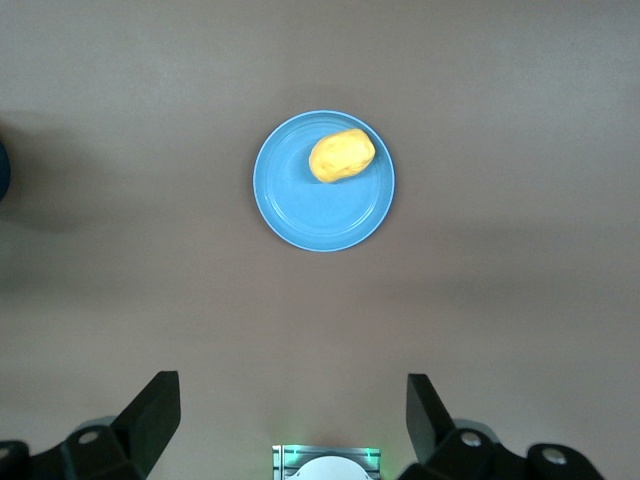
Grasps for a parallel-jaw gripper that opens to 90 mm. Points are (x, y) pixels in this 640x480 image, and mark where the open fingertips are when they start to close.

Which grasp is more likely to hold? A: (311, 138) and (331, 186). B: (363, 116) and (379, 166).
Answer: A

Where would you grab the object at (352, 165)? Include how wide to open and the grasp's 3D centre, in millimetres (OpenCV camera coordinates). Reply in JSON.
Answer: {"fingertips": [[331, 125], [349, 182]], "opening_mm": 81, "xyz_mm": [25, -120, 534]}

